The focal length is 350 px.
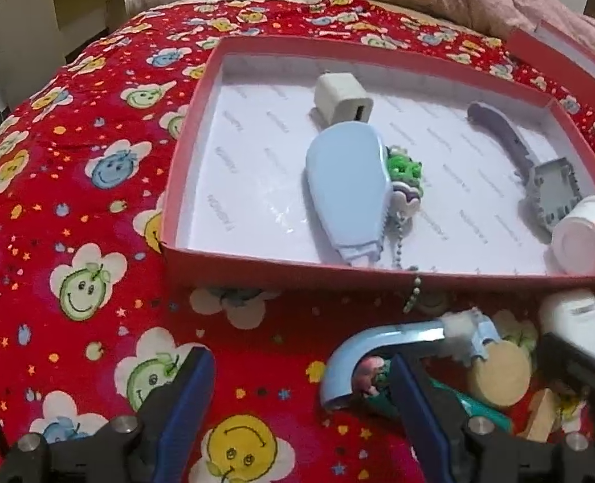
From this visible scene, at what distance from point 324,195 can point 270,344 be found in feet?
0.23

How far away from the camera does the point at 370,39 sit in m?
0.30

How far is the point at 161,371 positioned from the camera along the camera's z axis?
12.6 cm

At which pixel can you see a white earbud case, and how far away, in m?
[573,323], 0.129 m

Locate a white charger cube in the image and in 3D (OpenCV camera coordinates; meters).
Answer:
(342, 98), at (0.025, -0.081, 0.185)

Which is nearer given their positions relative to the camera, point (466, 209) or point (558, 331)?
point (558, 331)

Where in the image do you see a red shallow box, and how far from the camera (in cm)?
(223, 259), 11.7 cm

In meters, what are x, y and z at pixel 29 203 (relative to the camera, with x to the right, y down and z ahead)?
(-0.152, -0.025, 0.155)

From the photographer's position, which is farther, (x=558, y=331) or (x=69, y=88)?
(x=69, y=88)

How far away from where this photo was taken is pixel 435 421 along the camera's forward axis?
76 millimetres

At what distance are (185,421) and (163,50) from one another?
1.024 feet

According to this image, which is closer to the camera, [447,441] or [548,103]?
[447,441]

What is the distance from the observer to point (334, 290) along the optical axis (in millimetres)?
140

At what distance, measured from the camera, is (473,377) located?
12.6cm

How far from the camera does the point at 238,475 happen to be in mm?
108

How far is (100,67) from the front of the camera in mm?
256

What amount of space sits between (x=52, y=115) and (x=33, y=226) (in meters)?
0.11

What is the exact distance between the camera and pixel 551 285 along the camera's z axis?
0.442 ft

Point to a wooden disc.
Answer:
(502, 377)

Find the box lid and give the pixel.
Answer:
(583,75)

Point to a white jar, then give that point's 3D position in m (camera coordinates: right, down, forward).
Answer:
(587,234), at (0.160, -0.007, 0.144)

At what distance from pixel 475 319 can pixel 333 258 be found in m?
0.07

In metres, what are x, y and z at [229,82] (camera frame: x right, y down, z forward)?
(-0.048, -0.112, 0.225)
